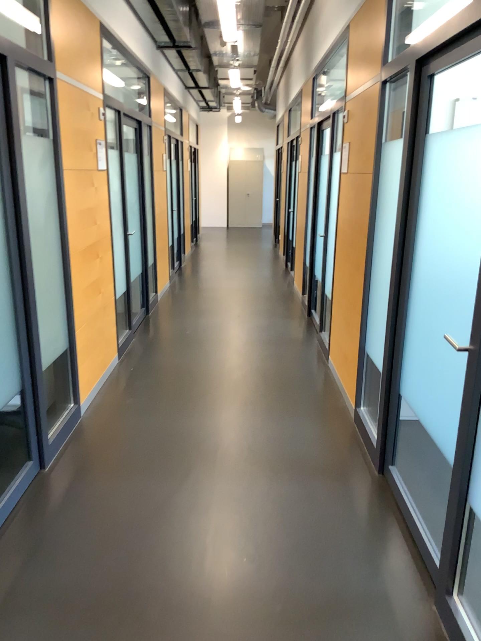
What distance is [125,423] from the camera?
344cm

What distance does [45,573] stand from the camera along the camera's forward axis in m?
2.15

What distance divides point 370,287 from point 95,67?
97.4 inches

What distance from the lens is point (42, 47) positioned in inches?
114

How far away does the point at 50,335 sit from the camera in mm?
3072

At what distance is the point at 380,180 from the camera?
9.94 feet

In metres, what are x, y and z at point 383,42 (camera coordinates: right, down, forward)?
(0.79, -1.48, 2.91)

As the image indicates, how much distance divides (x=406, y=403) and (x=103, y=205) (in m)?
2.63

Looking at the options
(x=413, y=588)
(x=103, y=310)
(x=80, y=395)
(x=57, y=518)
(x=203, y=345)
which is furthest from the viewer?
(x=203, y=345)

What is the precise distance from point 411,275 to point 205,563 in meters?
1.54

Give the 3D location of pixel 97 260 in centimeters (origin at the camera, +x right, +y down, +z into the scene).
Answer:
(-105, -39, 393)

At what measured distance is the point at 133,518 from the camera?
8.16 ft

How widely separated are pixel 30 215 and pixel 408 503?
7.64 ft

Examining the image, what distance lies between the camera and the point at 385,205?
114 inches

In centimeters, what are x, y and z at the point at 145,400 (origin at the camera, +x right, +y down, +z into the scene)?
(-67, 62, 379)

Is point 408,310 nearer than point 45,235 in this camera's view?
Yes

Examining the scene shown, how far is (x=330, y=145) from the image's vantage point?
4.44 metres

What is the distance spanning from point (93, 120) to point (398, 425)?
2.93 m

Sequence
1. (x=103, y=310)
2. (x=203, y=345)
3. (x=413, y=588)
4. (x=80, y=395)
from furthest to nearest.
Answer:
(x=203, y=345), (x=103, y=310), (x=80, y=395), (x=413, y=588)

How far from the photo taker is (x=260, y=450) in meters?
3.12

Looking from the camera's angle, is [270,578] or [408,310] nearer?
[270,578]

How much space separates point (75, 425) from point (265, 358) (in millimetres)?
1832
